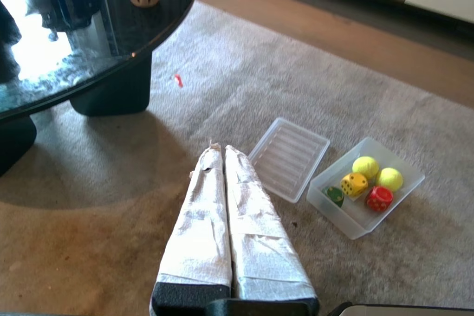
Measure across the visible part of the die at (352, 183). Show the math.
Actual size ~ 6.0 cm
Opposite edges: (346, 175), (361, 193)
Apparent size = sqrt((361 - 346)**2 + (193 - 175)**2) = 23 px
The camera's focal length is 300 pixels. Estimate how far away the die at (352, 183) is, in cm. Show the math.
Distance from the camera = focal length * actual size / apparent size = 300 * 6.0 / 23 = 78.3 cm
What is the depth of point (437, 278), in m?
0.720
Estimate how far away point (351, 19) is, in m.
1.395
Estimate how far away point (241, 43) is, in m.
1.268
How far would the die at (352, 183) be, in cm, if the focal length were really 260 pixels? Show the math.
Distance from the camera = focal length * actual size / apparent size = 260 * 6.0 / 23 = 67.8 cm
